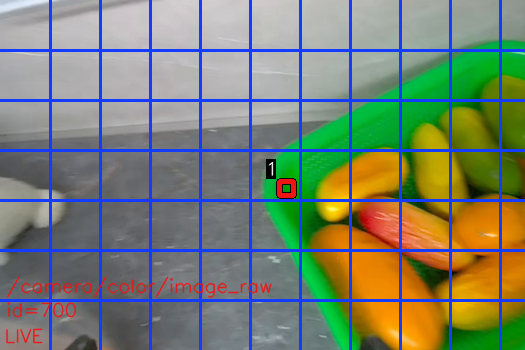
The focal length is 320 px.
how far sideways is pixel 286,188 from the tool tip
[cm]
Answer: 6.1 cm right.
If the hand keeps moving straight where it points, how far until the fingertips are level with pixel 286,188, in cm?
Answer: About 26.1 cm.
